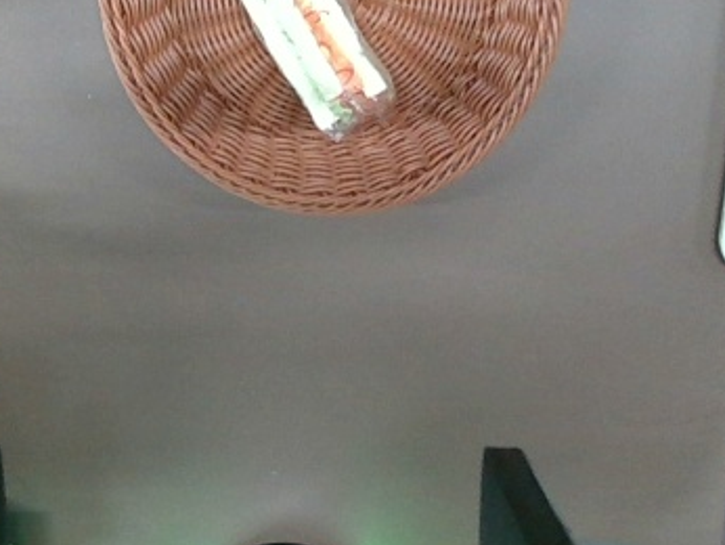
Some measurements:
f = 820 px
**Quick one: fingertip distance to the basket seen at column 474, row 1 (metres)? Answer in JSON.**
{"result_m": 0.447}

